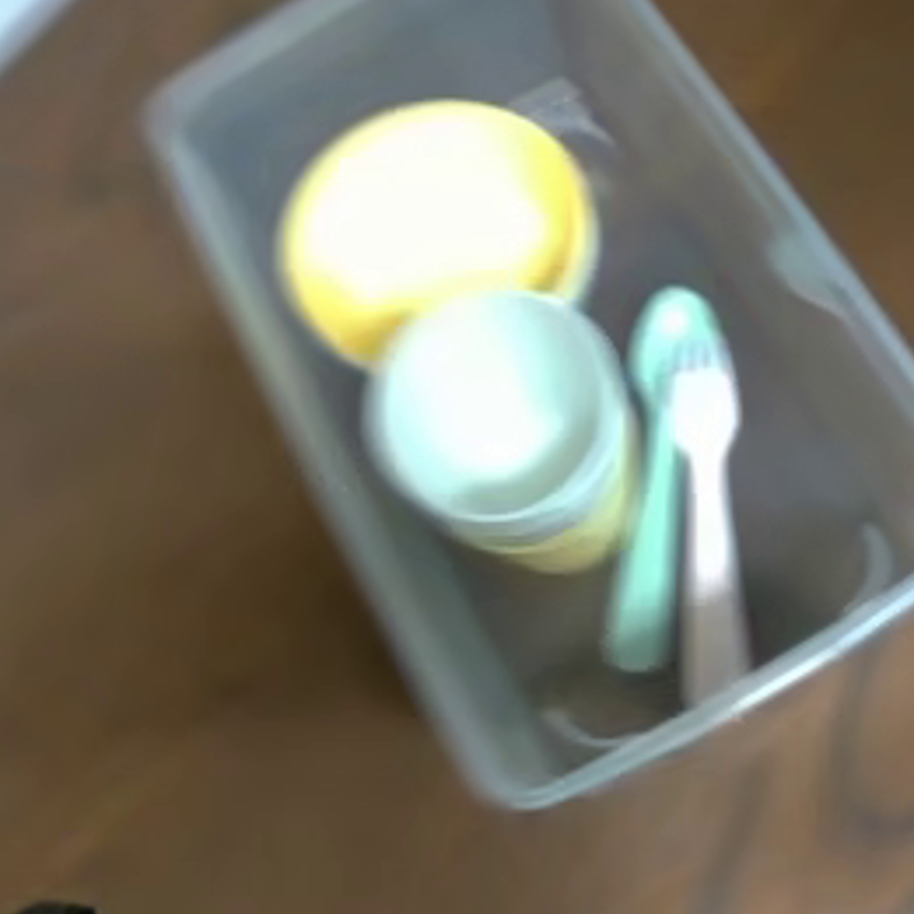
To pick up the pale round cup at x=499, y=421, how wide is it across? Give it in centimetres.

8.2 cm

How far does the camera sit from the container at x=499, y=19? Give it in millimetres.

473 mm

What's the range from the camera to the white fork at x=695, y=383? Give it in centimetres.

45.8 cm

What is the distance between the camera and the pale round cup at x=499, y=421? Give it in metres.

0.356 m

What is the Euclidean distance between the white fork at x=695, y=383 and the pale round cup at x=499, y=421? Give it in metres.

0.125 m

